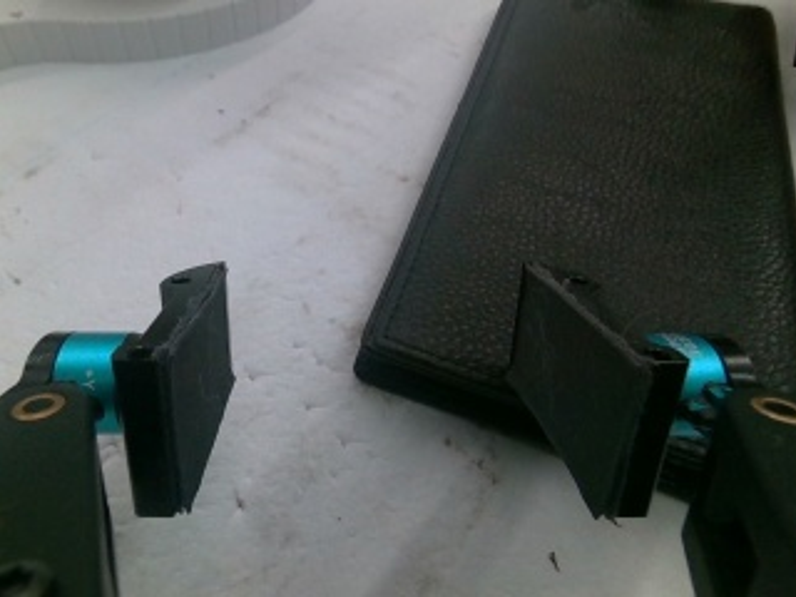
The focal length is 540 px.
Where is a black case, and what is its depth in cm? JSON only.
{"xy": [613, 177], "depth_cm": 14.4}
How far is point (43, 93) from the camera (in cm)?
18.8
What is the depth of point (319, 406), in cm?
12.5
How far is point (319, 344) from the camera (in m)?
0.134
